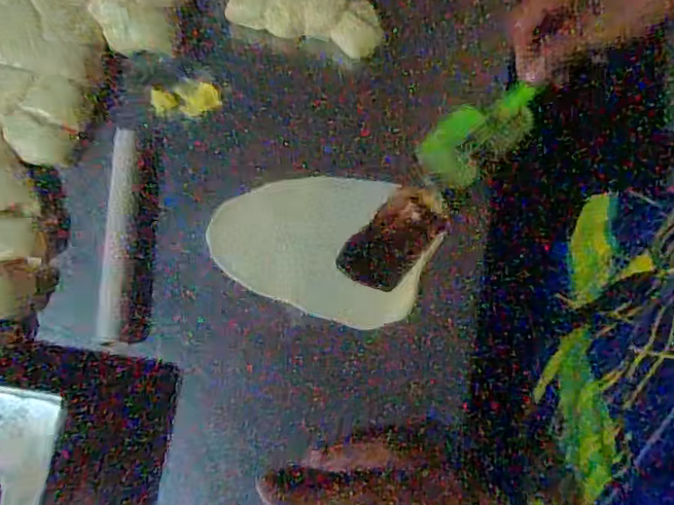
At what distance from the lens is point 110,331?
16.66 inches

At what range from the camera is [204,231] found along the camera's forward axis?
0.456 m

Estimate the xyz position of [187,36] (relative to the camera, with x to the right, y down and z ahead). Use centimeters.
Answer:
(-12.9, -18.7, 50.3)

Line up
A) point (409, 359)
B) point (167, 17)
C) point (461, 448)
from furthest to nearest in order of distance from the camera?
point (167, 17) → point (409, 359) → point (461, 448)

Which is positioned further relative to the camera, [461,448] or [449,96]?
[449,96]

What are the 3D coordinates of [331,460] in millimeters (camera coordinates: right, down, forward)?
(-4, 140, 391)

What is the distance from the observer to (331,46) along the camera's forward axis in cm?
49.9

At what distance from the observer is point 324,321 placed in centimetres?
43.8

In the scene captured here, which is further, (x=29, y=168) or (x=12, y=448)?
(x=29, y=168)

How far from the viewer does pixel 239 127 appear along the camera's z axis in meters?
0.489

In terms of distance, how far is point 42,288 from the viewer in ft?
1.397

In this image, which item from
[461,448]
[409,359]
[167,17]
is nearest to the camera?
[461,448]

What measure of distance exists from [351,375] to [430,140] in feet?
0.634

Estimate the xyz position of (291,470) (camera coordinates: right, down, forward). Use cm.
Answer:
(-3.0, 14.6, 39.1)

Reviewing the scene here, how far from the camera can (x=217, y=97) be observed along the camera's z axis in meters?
0.495

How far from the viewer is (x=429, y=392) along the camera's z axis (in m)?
0.408

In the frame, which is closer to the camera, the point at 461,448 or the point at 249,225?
the point at 461,448

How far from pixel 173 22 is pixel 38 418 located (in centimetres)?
33.5

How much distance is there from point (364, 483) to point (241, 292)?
16.3cm

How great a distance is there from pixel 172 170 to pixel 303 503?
10.66 inches

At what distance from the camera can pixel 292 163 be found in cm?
48.0

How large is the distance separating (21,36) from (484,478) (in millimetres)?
486

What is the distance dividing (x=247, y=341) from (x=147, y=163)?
16.7 cm
